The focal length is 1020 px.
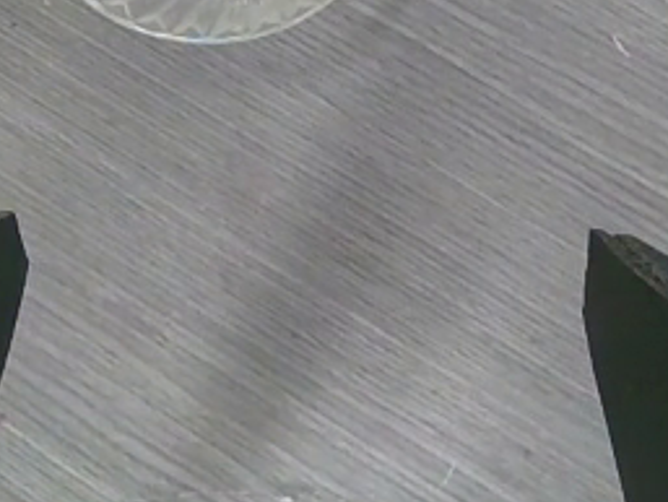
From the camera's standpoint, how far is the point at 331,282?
0.319 m

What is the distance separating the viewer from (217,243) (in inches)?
12.58

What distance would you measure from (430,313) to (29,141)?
0.137m

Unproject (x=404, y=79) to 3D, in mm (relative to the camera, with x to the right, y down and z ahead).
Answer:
(22, -54, 319)

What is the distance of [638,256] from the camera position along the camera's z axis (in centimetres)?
13.2

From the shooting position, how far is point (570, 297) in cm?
31.8

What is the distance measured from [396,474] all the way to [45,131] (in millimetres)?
153

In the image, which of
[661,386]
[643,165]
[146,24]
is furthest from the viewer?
[643,165]

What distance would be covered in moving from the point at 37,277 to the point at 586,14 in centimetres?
19.2

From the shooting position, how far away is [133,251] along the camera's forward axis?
32.0 cm

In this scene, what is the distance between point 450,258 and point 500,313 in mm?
22

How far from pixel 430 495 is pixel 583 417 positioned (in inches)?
2.06

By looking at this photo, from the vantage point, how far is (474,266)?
31.8 centimetres

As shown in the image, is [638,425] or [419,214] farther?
[419,214]

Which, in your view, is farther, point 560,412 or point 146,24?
point 560,412

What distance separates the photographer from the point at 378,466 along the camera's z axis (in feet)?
1.047

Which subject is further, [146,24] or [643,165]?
[643,165]

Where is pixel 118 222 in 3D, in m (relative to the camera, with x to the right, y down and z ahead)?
(-0.068, -0.009, 0.320)

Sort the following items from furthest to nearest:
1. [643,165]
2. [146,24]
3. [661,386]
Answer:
1. [643,165]
2. [146,24]
3. [661,386]

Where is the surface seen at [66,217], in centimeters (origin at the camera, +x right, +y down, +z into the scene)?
(-8.4, -1.1, 32.0)

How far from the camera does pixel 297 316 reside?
0.319 m

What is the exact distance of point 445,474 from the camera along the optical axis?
0.319 meters

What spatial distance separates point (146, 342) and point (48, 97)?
84 mm
